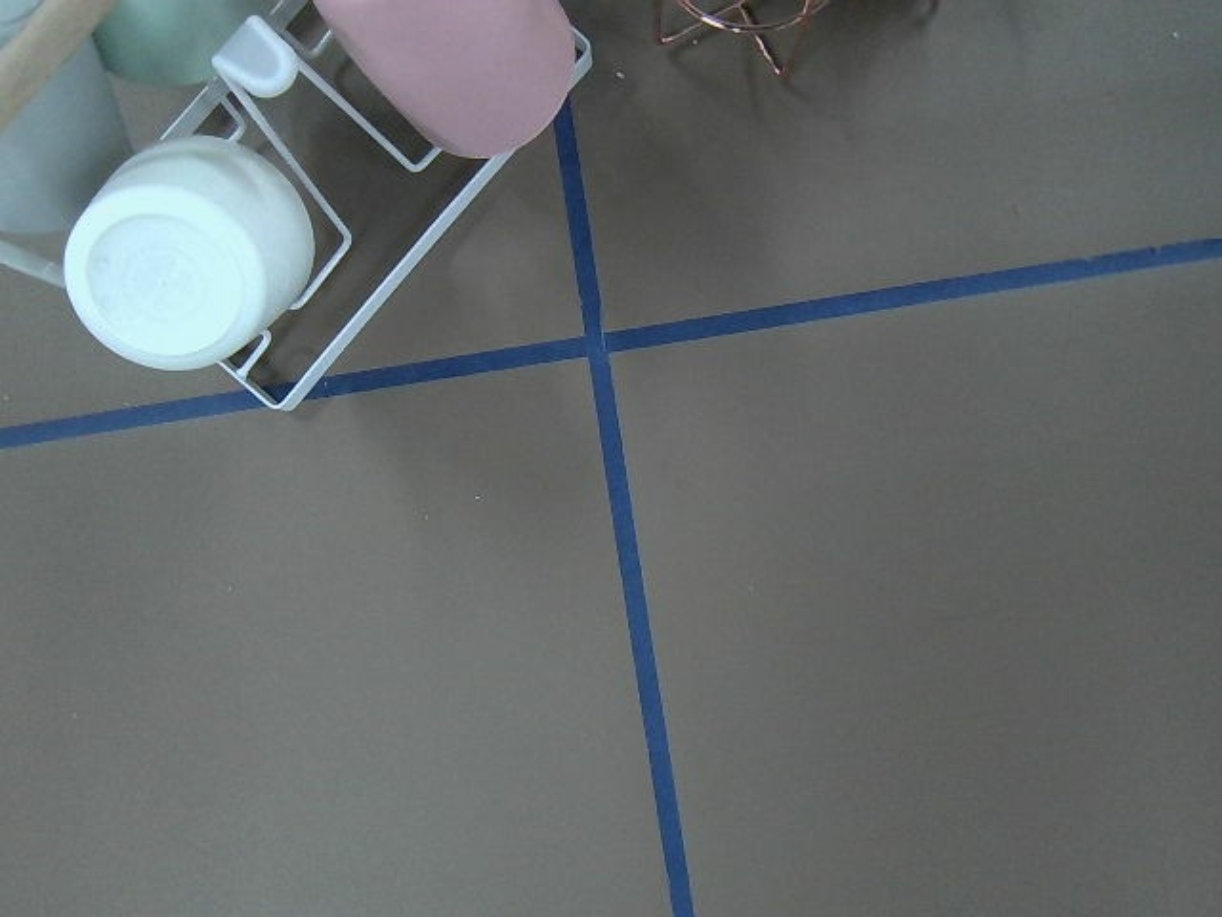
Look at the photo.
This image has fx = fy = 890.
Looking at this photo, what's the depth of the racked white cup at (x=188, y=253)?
Close to 26.2 cm.
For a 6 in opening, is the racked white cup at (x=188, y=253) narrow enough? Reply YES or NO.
YES
